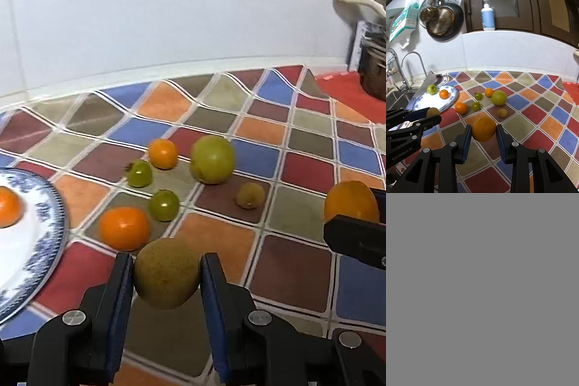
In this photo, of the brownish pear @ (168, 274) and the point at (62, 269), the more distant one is the point at (62, 269).
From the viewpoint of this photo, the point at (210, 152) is 0.300 m away.
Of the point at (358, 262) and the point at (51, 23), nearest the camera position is the point at (358, 262).
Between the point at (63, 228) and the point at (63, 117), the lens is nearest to the point at (63, 228).
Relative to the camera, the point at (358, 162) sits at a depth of 0.379 m.
